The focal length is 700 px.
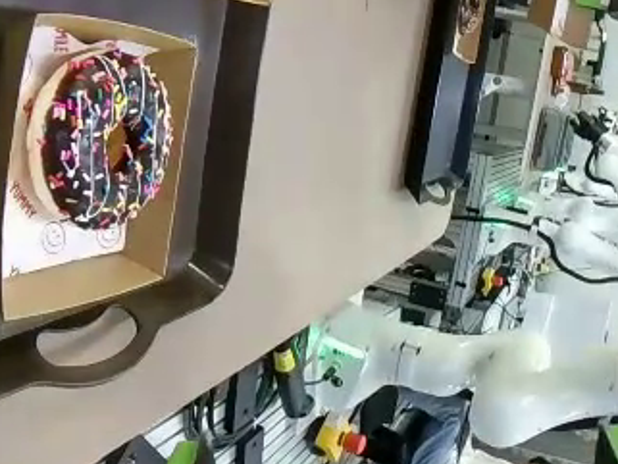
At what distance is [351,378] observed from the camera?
1.179 meters

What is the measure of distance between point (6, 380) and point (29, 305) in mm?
44

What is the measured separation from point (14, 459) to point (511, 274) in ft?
9.203

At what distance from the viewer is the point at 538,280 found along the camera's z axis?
3.131 meters

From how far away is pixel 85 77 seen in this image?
0.322 metres

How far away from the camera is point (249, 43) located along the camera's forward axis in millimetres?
481

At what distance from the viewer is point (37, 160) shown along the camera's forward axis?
12.66 inches

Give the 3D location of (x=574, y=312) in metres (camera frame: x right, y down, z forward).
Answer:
(1.238, 0.386, 3.088)

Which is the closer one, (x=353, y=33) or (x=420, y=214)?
(x=353, y=33)

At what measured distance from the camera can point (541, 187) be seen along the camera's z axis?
3.003 metres

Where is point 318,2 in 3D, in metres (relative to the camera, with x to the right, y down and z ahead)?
(0.006, -0.205, 0.602)

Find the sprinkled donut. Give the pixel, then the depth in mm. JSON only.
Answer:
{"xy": [101, 135], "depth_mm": 335}

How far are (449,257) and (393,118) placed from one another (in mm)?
1774

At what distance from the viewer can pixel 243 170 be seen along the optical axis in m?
0.502

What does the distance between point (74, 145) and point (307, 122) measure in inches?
13.59

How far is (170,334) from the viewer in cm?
51.5

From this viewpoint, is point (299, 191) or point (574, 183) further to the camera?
point (574, 183)
